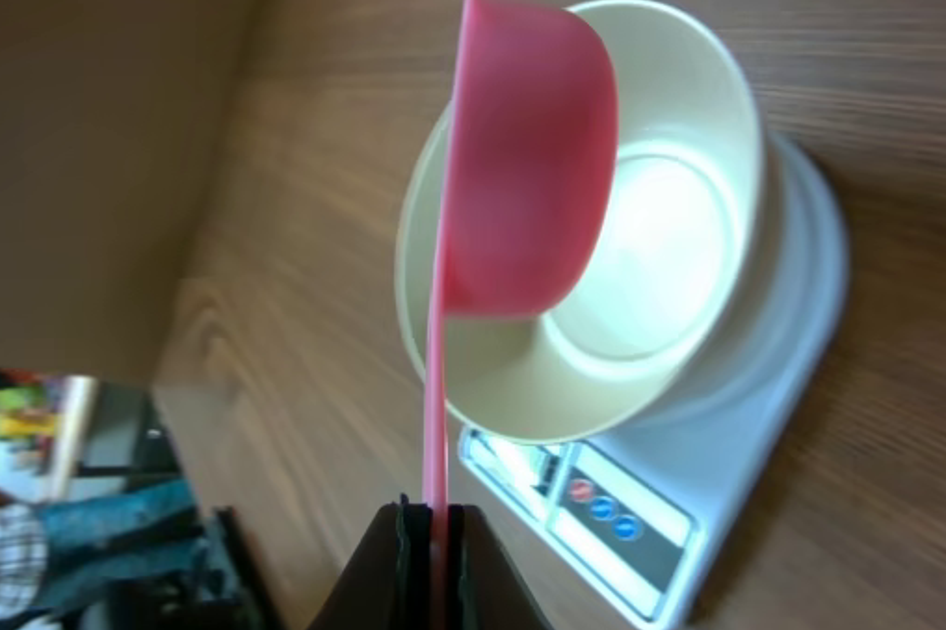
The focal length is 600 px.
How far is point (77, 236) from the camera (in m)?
0.829
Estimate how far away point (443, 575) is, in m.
0.080
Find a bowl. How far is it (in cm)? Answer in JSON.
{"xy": [554, 374], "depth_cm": 28.3}
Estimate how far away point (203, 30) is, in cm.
81.8
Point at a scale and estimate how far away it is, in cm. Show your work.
Position in the image: (629, 495)
Edges: (551, 546), (846, 267)
Size in pixels = √((846 - 551)² + (546 - 267)²) = 406 px
True size ≈ 18.2 cm
Depth = focal length × true size / size in pixels = 600 × 18.2 / 406 = 26.9 cm
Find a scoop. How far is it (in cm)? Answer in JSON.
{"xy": [534, 140], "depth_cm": 12.2}
